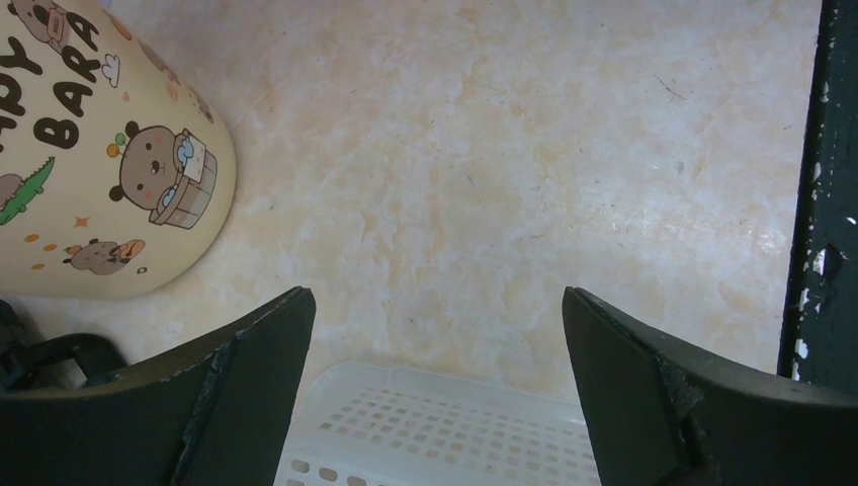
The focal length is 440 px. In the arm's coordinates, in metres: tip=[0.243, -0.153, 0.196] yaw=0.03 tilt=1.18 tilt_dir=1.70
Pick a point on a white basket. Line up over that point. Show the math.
White basket: at (398, 425)
Where the gripper would land: (497, 341)
Error right in the image ≈ -0.053 m
Error up in the image ≈ -0.052 m
Image right, in the arm's axes = (cos(yaw), sin(yaw)) = (cos(0.03), sin(0.03)) = (1.000, 0.030)
Image up, in the arm's axes = (-sin(yaw), cos(yaw)) = (-0.030, 1.000)
Move = error right * image right + error up * image up = -0.053 * (1.000, 0.030) + (-0.052) * (-0.030, 1.000) = (-0.051, -0.054) m
Target = tip + move = (0.243, -0.153) + (-0.051, -0.054) = (0.192, -0.207) m
Distance to move = sqrt((-0.051)^2 + (-0.054)^2) = 0.074 m
Lined up before moving (within 0.02 m)? 0.074 >= 0.02, so no
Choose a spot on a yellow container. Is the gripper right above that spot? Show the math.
Yellow container: at (117, 152)
Where the gripper would land: (497, 341)
Error right in the image ≈ -0.215 m
Error up in the image ≈ 0.107 m
Image right, in the arm's axes = (cos(yaw), sin(yaw)) = (cos(0.03), sin(0.03)) = (1.000, 0.030)
Image up, in the arm's axes = (-sin(yaw), cos(yaw)) = (-0.030, 1.000)
Move = error right * image right + error up * image up = -0.215 * (1.000, 0.030) + 0.107 * (-0.030, 1.000) = (-0.218, 0.101) m
Target = tip + move = (0.243, -0.153) + (-0.218, 0.101) = (0.025, -0.052) m
Distance to move = sqrt((-0.218)^2 + 0.101^2) = 0.240 m
Lined up (within 0.02 m)? 0.240 >= 0.02, so no
